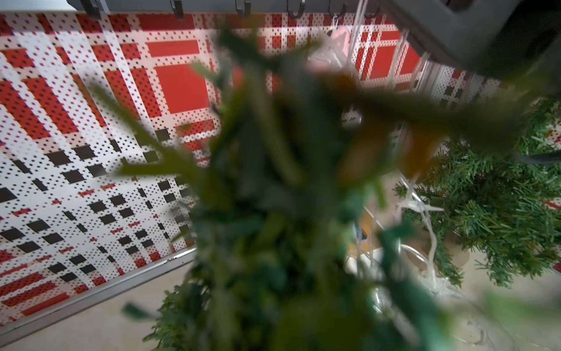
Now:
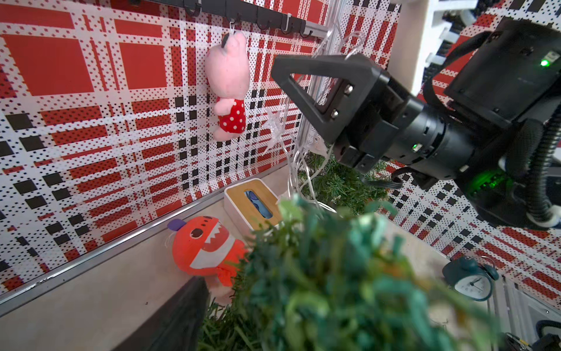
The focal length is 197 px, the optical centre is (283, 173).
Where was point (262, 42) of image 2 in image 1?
[365, 35]
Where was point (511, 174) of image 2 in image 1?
out of view
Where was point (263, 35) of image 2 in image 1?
[367, 26]
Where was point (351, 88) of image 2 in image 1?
moved
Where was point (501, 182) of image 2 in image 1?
moved
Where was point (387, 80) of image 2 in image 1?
moved
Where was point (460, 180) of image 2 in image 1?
moved
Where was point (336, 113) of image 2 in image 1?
moved
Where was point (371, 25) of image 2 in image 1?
out of view
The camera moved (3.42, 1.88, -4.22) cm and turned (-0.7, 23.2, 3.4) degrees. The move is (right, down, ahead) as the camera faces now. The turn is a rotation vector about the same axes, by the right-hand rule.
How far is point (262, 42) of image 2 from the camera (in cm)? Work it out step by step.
Match in image 1: (365, 35)
Lens distortion: small, but non-square pixels can throw off triangulation
Depth ~ 51.2 cm
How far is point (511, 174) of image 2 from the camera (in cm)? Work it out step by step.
Match in image 1: out of view, so can't triangulate
Depth ~ 16.0 cm
